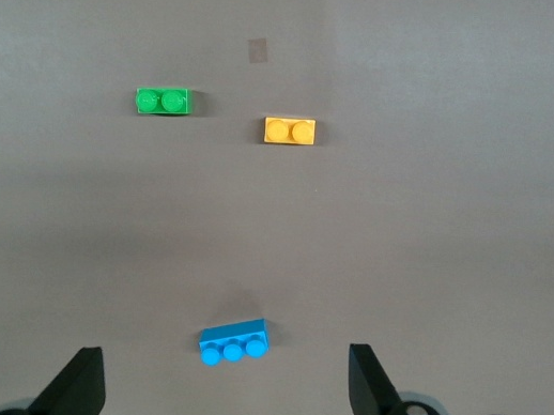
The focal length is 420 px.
Which way, left or right in the image, would the green two-stud brick at 163,101 be shoved if the yellow block at 290,129 were pushed straight into it?
Options: left | right
=> left
If tape were laid horizontally from the left edge of the picture, which would it reach using less tape, the green two-stud brick at 163,101 or the yellow block at 290,129?
Options: the green two-stud brick | the yellow block
=> the green two-stud brick
